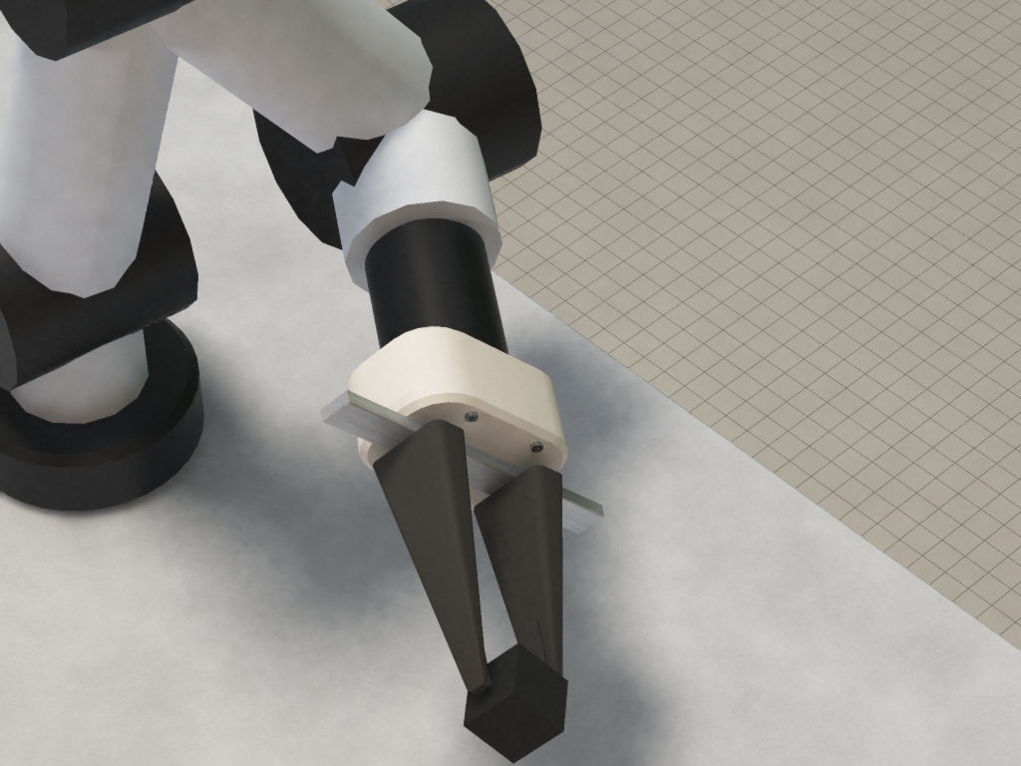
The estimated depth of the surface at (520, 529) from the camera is 3.6 ft.
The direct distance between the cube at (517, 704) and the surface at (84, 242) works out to 0.9 ft.
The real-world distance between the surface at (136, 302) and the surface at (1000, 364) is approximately 3.8 ft.
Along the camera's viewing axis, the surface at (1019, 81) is 8.2 ft out.
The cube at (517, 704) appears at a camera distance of 3.4 ft.
